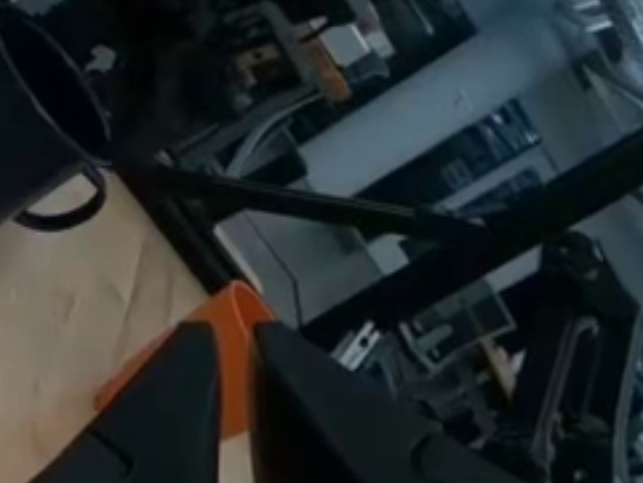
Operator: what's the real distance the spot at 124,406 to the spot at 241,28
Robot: roughly 0.488 m
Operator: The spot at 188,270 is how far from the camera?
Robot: I'd say 0.791 m.
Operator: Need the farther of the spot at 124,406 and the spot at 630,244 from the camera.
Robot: That's the spot at 630,244.
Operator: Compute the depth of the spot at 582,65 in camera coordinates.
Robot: Maybe 4.683 m.
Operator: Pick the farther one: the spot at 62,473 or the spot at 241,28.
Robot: The spot at 241,28 is further away.
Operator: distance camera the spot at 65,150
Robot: I'd estimate 0.414 m.
